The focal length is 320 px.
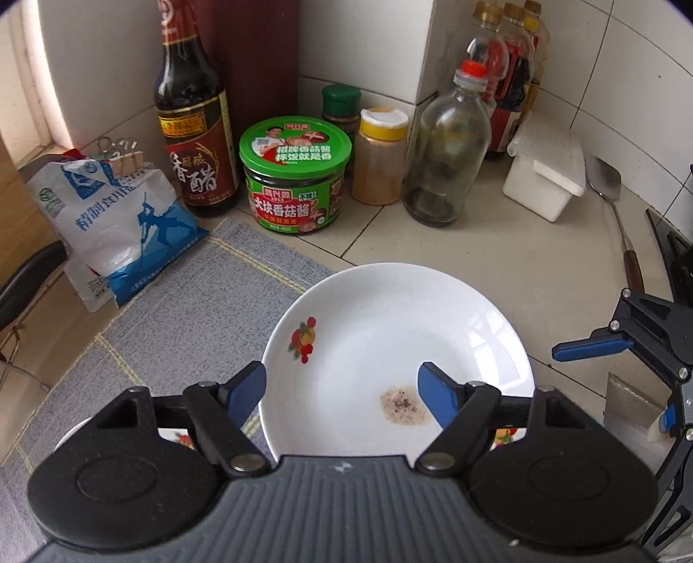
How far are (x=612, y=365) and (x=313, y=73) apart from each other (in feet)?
1.53

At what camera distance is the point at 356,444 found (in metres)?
0.20

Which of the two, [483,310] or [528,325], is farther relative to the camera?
[528,325]

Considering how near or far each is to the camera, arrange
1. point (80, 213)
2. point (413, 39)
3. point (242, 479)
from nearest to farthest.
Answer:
point (242, 479), point (80, 213), point (413, 39)

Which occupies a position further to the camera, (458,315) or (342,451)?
(458,315)

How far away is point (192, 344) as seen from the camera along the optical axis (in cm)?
23.3

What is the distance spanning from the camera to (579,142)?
39.0 centimetres

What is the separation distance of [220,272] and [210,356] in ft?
0.27

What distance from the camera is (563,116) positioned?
50.3 cm

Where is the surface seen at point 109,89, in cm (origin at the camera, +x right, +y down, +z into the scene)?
(-23.8, -20.6, 21.5)

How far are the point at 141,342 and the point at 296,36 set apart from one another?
339mm

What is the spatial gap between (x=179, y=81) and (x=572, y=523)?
32.5 cm

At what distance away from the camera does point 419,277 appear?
0.24 m

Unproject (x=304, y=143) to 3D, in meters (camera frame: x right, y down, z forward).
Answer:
(-0.035, -0.135, 0.272)

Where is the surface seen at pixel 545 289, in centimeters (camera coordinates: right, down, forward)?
(21.5, -0.3, 29.5)

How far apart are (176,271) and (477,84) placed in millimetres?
312

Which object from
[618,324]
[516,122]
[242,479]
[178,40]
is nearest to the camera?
[242,479]

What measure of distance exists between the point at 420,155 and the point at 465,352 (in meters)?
0.18

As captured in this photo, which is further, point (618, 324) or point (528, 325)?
point (528, 325)

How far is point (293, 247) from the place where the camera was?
0.30 m

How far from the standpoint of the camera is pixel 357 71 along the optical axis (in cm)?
29.4

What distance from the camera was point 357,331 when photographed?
0.24 meters

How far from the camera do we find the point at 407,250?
309 mm
